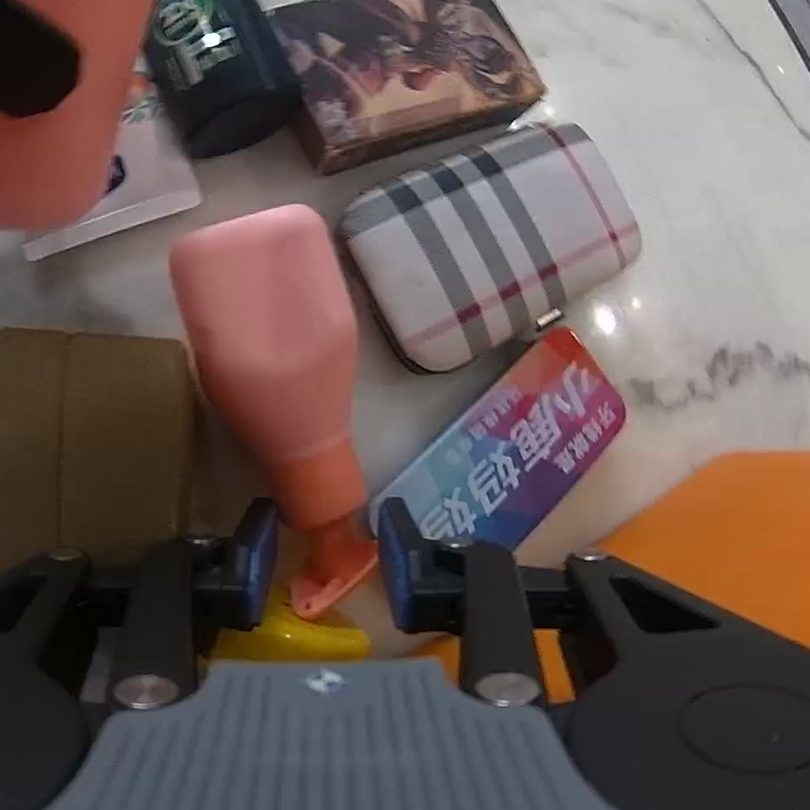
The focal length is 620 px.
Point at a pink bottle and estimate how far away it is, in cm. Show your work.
Location: (258, 283)
Edge pixels: (239, 218), (349, 589)
Apparent span = sqrt((349 - 239)^2 + (589 - 218)^2) = 387 px
Actual span ≈ 9.7 cm
Distance = focal length * actual span / apparent span = 620 * 9.7 / 387 = 15.5 cm
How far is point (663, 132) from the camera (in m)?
0.228
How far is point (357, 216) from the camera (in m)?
0.176
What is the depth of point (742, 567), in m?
0.134
